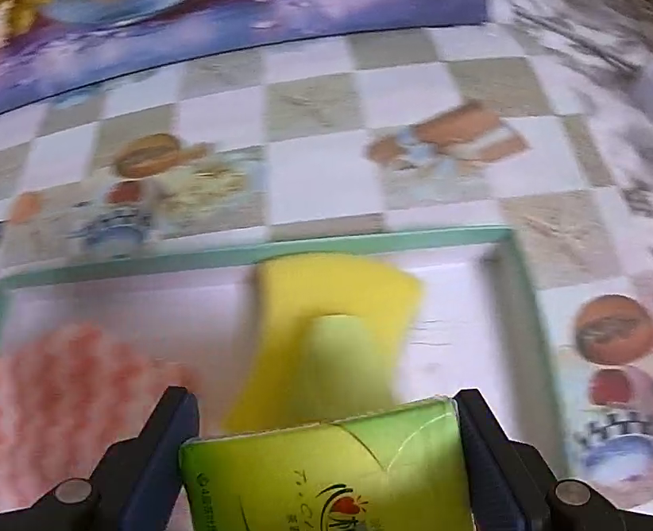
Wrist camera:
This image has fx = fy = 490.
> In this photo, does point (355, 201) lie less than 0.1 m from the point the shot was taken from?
No.
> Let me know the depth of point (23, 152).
33.9 cm.
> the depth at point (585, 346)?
22.4 cm.
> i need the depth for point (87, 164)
31.9 cm.
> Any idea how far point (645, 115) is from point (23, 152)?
48.9 cm.
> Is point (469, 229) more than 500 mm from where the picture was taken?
No.
